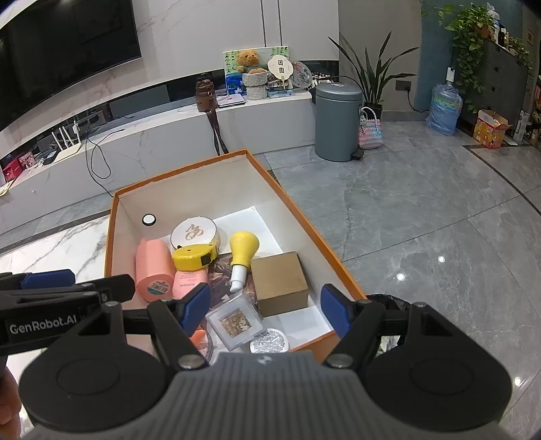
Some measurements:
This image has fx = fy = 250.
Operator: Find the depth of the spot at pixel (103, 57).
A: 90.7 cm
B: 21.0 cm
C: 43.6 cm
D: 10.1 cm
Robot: A
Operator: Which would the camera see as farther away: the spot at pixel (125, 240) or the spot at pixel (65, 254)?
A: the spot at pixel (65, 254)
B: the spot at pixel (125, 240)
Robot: A
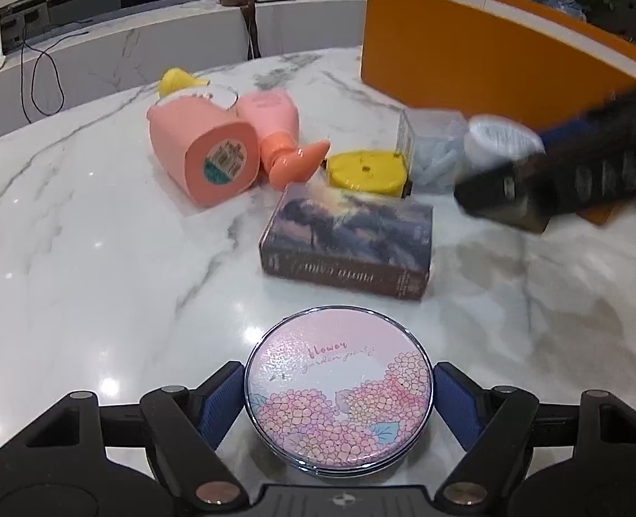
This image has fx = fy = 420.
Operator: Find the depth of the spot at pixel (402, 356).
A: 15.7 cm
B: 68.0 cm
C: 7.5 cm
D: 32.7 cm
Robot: A
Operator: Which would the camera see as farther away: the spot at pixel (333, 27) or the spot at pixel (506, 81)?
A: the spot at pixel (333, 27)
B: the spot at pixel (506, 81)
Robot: A
